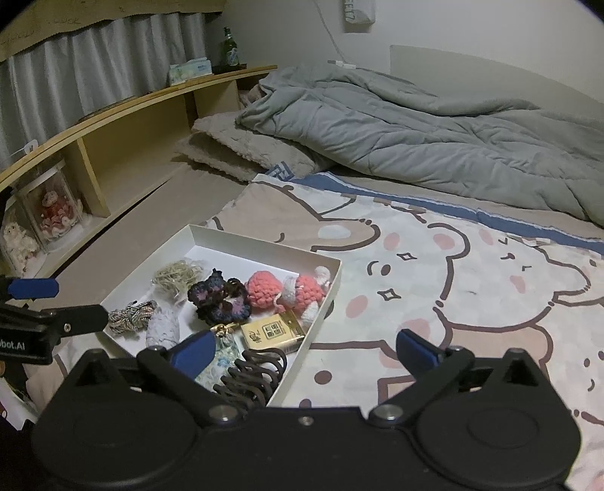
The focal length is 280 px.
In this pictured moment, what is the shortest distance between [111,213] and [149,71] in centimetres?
69.7

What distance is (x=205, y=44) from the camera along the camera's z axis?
106.0cm

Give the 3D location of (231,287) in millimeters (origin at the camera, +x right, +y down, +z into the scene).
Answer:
(-104, 32, 377)

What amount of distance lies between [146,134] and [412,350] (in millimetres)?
1173

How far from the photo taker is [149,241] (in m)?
0.594

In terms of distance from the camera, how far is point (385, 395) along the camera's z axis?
0.291m

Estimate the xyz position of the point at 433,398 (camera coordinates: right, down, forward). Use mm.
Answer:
(32, 34, 60)

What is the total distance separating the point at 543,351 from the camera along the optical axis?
0.952 feet

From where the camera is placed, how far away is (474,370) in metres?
0.075

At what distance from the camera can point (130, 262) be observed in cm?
54.0

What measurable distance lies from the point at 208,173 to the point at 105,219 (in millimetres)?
359

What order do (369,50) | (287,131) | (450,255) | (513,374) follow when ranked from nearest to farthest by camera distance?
(513,374) → (450,255) → (287,131) → (369,50)

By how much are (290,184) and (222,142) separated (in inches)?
11.22

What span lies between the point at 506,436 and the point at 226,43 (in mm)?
1534

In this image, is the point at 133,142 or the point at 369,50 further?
the point at 369,50

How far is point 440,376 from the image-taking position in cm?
6.9

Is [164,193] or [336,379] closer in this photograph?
[336,379]

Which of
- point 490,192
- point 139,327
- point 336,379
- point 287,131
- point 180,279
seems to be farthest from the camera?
point 287,131

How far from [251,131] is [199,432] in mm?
826

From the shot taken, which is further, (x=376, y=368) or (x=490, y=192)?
(x=490, y=192)

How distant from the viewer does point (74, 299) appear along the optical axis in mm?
448

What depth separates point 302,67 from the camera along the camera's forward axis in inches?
34.58

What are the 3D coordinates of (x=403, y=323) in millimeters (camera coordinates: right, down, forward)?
(133, 83, 369)
